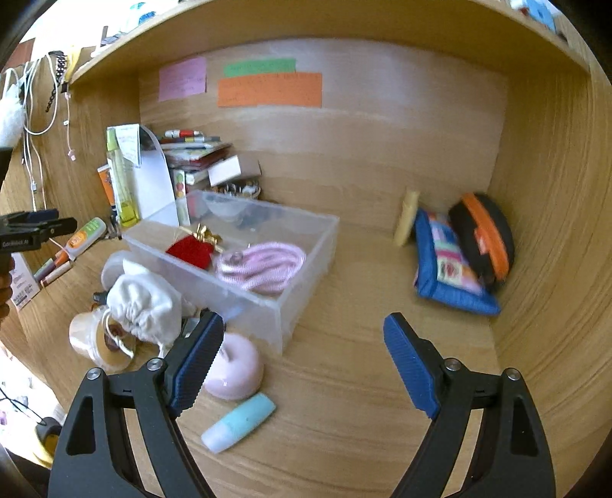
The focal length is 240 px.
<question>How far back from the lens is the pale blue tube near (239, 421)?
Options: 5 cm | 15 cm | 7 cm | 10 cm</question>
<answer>15 cm</answer>
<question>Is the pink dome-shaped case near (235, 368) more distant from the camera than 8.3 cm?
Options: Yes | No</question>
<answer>Yes</answer>
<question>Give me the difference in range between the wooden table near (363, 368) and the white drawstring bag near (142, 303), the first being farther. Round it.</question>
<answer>3 cm</answer>
